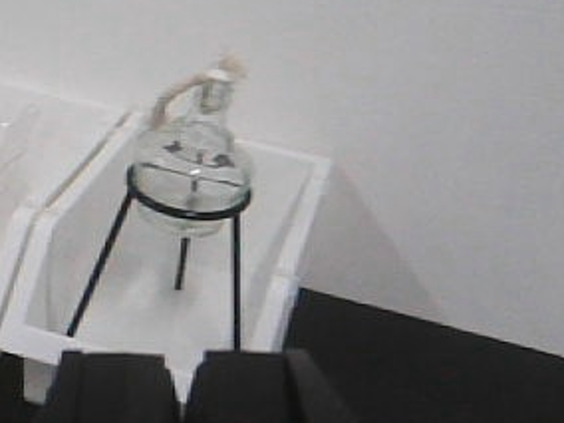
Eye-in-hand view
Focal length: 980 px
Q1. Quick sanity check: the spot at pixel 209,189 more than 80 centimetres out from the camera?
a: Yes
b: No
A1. b

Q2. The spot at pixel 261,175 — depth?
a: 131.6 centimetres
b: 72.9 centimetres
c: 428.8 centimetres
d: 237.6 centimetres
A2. b

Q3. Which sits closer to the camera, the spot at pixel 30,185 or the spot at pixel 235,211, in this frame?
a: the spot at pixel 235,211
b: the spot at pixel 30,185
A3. a

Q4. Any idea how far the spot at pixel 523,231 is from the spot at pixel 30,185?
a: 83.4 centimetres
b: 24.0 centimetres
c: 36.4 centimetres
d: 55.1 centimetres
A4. c

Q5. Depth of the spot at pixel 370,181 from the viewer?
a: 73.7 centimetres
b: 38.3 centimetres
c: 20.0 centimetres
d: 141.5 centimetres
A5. a

